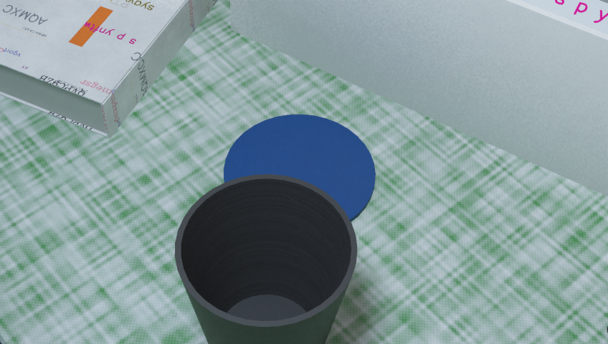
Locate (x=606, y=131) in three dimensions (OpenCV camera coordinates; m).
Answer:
(0.181, -0.024, 0.583)

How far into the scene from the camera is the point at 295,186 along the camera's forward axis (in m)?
0.500

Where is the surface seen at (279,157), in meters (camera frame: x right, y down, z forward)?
(-0.016, -0.009, 0.627)

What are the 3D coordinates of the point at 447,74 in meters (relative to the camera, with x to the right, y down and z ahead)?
(0.091, -0.062, 0.620)

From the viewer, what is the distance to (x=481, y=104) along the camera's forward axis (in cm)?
62.2

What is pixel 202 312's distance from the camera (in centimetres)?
46.3

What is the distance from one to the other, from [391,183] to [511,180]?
7.7 cm

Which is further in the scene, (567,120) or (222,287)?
(567,120)

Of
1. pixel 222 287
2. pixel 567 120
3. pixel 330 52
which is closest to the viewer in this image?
pixel 222 287

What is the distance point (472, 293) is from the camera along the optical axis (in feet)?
1.882

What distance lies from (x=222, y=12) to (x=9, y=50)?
0.158 meters

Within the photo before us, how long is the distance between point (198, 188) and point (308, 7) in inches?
5.55

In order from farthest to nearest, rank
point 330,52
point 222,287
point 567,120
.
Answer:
1. point 330,52
2. point 567,120
3. point 222,287

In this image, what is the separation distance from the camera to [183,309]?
22.11 inches

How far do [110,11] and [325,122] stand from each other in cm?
16.6

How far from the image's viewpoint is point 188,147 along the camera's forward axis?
2.085ft

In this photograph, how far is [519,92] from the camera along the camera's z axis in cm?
59.8

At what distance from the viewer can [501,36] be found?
1.885 ft

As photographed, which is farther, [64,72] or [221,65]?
[221,65]

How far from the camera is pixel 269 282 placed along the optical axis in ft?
1.827

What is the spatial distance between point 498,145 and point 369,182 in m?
0.093

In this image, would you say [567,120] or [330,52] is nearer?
[567,120]

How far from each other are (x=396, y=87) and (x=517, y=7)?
122 millimetres
